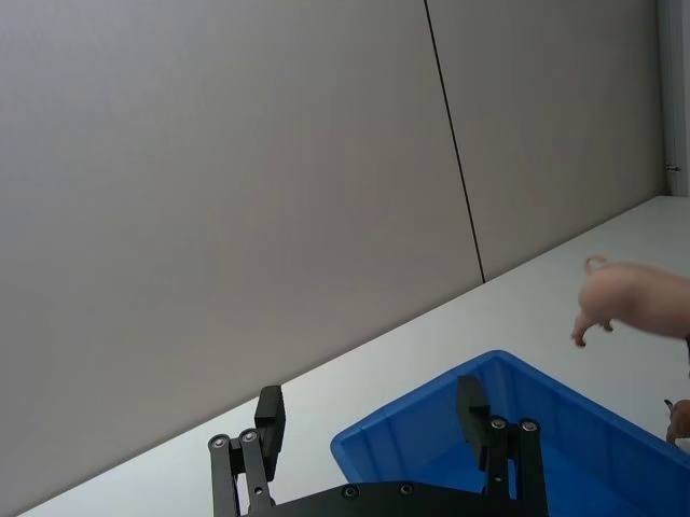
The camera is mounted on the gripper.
Looking at this photo, is the surface at (552, 256) farther from the camera than the surface at (61, 345)? Format: JSON

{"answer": true}

What's the z-distance of the surface at (427, 376) from the camera in mm? A rough figure will do. Format: JSON

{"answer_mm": 493}

Is it the surface at (505, 223) or the surface at (394, 176) that's closer to the camera? Format: JSON

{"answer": "surface at (394, 176)"}

camera to the surface at (203, 392) distance pls
Answer in mm. A rough figure will do. Format: JSON

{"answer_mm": 526}

Say the depth of the surface at (391, 359). Answer in mm. A rough figure will do. Format: JSON

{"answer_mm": 546}

How far apart, point to point, are the surface at (391, 359) and the surface at (552, 256) in mm? A rough figure will do. Format: JSON

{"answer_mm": 333}

Please estimate how far the surface at (427, 376) lies from the surface at (203, 392). Answer in mm. A rough figure will do. Format: JSON

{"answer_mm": 276}

